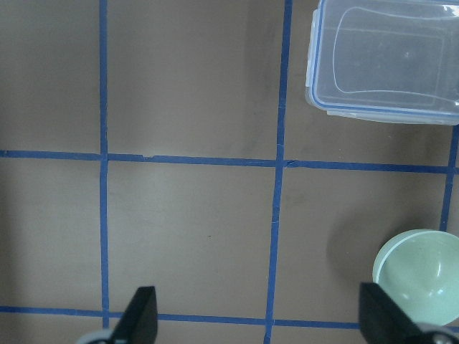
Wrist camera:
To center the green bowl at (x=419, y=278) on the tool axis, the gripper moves 259 mm right and 130 mm down.
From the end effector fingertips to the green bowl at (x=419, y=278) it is 422 mm.
